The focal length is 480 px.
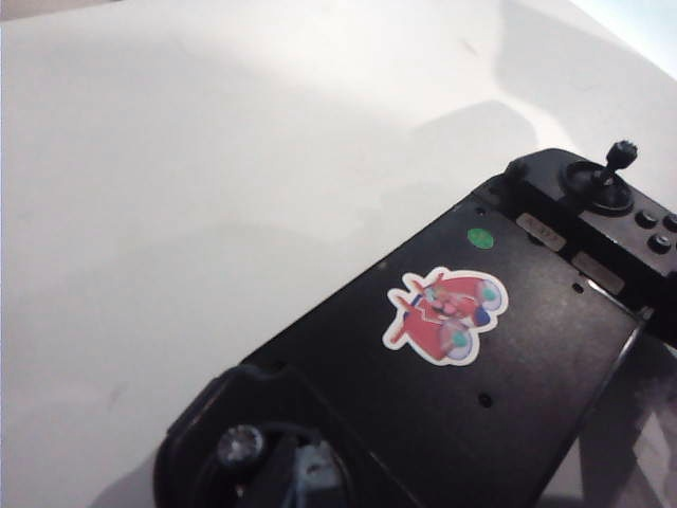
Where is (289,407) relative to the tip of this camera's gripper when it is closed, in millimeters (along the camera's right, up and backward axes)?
(-5, 0, -24)

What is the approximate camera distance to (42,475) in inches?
5.02

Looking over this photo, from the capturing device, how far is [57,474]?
129mm

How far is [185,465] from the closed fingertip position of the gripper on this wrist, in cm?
3.0

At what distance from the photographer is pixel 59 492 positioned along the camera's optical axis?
0.127 meters

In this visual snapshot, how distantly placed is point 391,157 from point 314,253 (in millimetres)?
74

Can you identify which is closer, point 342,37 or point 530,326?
point 530,326

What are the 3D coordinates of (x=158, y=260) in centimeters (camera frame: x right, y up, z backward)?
(-6.7, -0.2, -17.1)

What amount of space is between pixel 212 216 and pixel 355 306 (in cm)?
7.4

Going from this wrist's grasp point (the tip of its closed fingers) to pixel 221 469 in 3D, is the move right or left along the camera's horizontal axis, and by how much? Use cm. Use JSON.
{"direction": "left", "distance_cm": 1.8}

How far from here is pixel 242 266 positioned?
0.179 metres

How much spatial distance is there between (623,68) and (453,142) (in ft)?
0.657

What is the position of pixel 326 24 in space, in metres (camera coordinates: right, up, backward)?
(-0.012, 0.134, -0.280)

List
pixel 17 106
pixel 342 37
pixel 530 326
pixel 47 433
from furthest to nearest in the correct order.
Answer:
pixel 342 37
pixel 17 106
pixel 530 326
pixel 47 433

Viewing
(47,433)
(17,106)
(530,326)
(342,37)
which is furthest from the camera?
(342,37)

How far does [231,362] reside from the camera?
0.158 m

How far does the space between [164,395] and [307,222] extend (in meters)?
0.086

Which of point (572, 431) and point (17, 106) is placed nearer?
point (572, 431)

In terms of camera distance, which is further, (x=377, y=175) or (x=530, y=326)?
(x=377, y=175)

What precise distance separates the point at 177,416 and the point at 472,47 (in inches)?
11.17

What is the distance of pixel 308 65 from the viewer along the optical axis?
0.839ft

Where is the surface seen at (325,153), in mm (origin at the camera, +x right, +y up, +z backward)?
(-10, 47, -224)

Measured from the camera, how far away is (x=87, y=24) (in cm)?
22.4

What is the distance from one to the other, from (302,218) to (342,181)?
0.030 meters

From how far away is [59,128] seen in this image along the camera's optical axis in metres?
0.189

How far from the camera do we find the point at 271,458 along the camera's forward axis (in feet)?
0.281

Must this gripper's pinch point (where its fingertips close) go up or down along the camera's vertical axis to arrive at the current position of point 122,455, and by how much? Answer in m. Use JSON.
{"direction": "down", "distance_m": 0.018}
